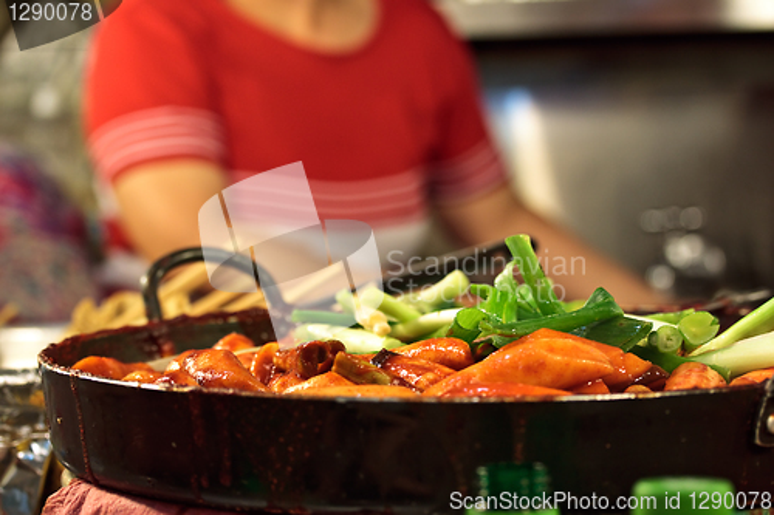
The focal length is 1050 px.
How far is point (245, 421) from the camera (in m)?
0.597
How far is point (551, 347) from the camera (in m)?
0.624
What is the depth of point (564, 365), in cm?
61.8
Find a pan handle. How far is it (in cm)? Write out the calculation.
Pixel: (195, 257)
Endpoints: (140, 280), (268, 274)
Size in pixels = sqrt((268 - 140)**2 + (280 - 274)**2) = 128 px
Real size ~ 10.5 cm
Distance = focal length * real size / size in pixels = 1050 * 10.5 / 128 = 86.1 cm
